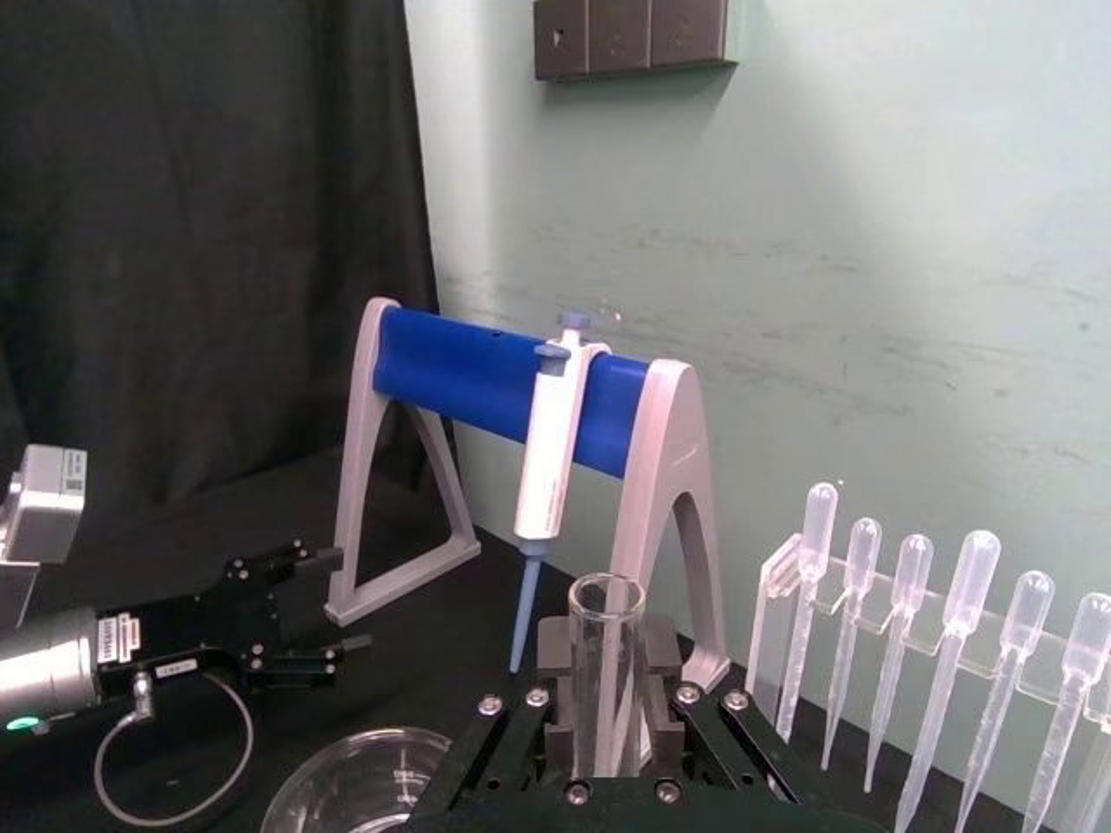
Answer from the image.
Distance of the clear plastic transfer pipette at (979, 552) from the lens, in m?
Somewhere near 0.290 m.
